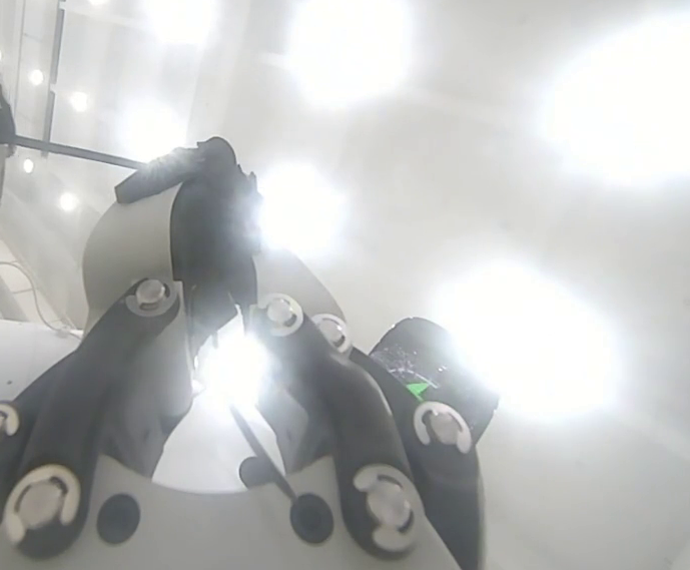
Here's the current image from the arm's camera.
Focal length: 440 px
| camera range gap the surface at <583, 558> over the surface at <362, 71> | 1.19 metres. |
| camera depth of the surface at <368, 323> | 5.21 metres. |
| the surface at <528, 498> depth (from camera) | 5.53 metres. |
| the surface at <277, 102> distance to camera | 4.67 metres. |
